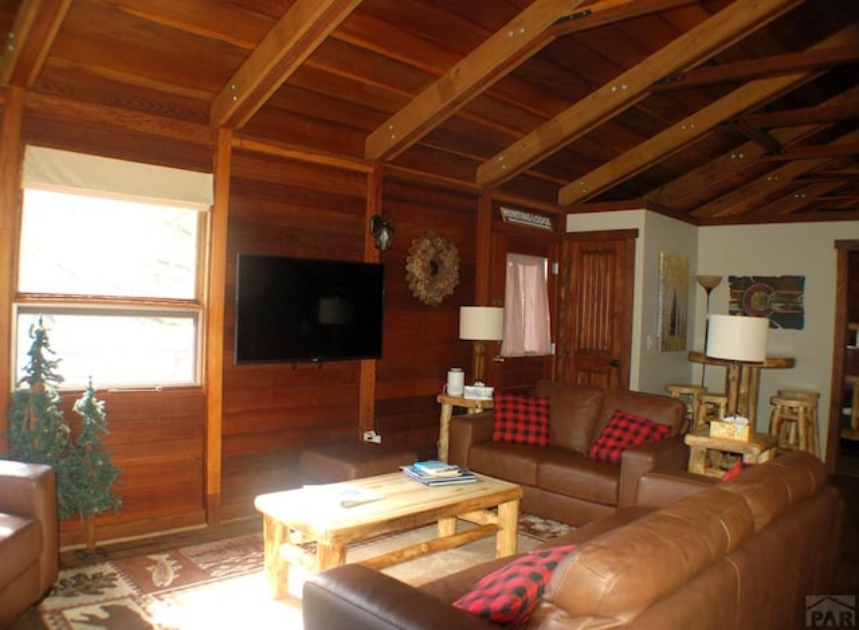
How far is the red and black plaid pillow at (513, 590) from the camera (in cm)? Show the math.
Endpoints: (487, 620), (574, 544)
Real size ≈ 30.0 cm
Size in the image = √((574 − 487)² + (620 − 544)²) = 116 px
Focal length ≈ 680 px
Depth = focal length × real size ÷ size in the image = 680 × 30.0 ÷ 116 = 175.9 cm
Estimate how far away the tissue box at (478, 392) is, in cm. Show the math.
Endpoints: (463, 391), (493, 393)
Real size ≈ 23.3 cm
Size in the image = √((493 − 463)² + (393 − 391)²) = 30 px
Depth = focal length × real size ÷ size in the image = 680 × 23.3 ÷ 30 = 528.1 cm
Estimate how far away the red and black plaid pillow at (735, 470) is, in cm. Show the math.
Endpoints: (722, 481), (744, 462)
Real size ≈ 12.0 cm
Size in the image = √((744 − 722)² + (481 − 462)²) = 29 px
Depth = focal length × real size ÷ size in the image = 680 × 12.0 ÷ 29 = 281.4 cm
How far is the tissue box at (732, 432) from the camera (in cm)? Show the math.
Endpoints: (709, 429), (750, 432)
Real size ≈ 24.4 cm
Size in the image = √((750 − 709)² + (432 − 429)²) = 41 px
Depth = focal length × real size ÷ size in the image = 680 × 24.4 ÷ 41 = 404.7 cm
